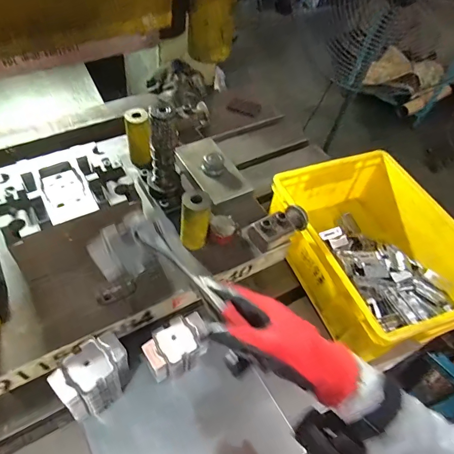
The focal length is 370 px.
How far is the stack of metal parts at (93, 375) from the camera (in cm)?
50.0
